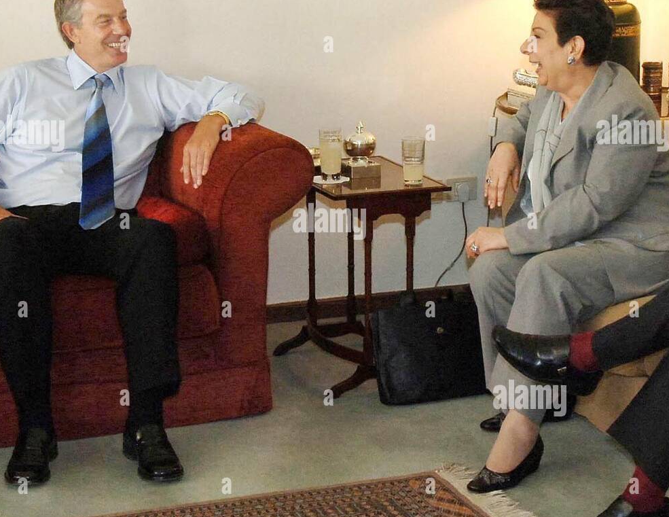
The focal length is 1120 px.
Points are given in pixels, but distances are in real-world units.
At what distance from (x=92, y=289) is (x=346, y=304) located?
3.95 feet

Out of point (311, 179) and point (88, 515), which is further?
point (311, 179)

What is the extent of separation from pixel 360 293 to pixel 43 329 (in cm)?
144

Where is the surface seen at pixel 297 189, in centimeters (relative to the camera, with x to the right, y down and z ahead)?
(-9, -18, 283)

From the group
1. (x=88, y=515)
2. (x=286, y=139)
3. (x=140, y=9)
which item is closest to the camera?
(x=88, y=515)

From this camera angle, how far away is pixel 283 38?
11.5ft

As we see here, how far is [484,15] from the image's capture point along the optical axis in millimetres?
3696

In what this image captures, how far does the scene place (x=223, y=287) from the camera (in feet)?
9.28

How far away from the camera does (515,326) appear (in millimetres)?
2522

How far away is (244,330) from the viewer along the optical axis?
287cm

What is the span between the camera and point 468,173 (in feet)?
12.5

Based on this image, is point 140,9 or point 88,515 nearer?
point 88,515

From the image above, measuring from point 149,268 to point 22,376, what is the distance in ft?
1.24

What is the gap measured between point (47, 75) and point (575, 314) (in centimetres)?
149

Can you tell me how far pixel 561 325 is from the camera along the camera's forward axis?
8.15 ft

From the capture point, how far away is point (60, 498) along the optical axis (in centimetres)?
249

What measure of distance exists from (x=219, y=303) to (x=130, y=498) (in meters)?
0.54

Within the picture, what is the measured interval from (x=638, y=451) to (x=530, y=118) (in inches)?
41.2

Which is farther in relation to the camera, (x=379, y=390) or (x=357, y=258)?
(x=357, y=258)

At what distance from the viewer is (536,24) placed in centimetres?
264

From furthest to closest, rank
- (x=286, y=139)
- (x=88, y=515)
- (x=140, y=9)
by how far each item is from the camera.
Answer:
(x=140, y=9), (x=286, y=139), (x=88, y=515)

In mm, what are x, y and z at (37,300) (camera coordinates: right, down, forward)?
(-681, 96, 2552)

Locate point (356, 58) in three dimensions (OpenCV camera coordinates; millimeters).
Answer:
(72, -643, 3591)
